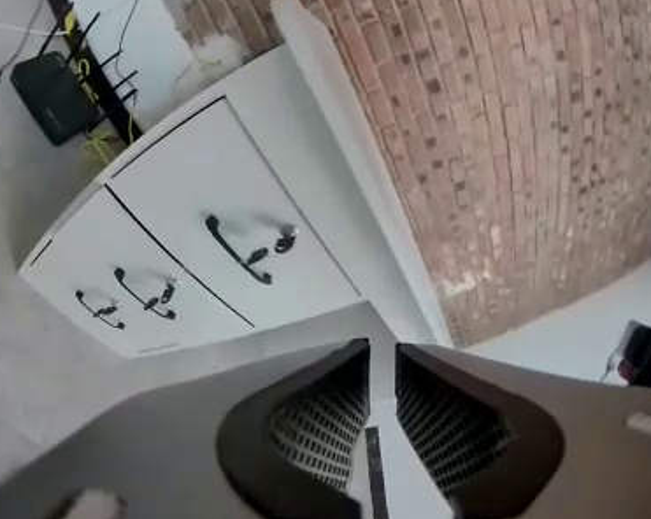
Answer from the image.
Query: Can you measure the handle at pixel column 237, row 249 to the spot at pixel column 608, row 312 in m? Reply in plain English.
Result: The Euclidean distance from the handle at pixel column 237, row 249 to the spot at pixel column 608, row 312 measures 2.33 m.
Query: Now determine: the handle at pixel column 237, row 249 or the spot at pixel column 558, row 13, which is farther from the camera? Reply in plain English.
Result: Of the handle at pixel column 237, row 249 and the spot at pixel column 558, row 13, the more remote from the camera is the spot at pixel column 558, row 13.
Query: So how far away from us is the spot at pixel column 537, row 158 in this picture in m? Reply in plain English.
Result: Along the camera's viewing axis, the spot at pixel column 537, row 158 is 0.77 m out.
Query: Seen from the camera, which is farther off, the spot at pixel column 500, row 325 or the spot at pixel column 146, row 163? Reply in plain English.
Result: Comparing the spot at pixel column 146, row 163 and the spot at pixel column 500, row 325, the more distant object is the spot at pixel column 500, row 325.
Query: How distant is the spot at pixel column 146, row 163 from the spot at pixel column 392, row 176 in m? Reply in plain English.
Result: The estimated distance from the spot at pixel column 146, row 163 to the spot at pixel column 392, row 176 is 0.78 m.
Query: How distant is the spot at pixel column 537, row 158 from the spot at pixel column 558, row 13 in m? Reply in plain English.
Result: The segment joining the spot at pixel column 558, row 13 and the spot at pixel column 537, row 158 has a length of 0.55 m.
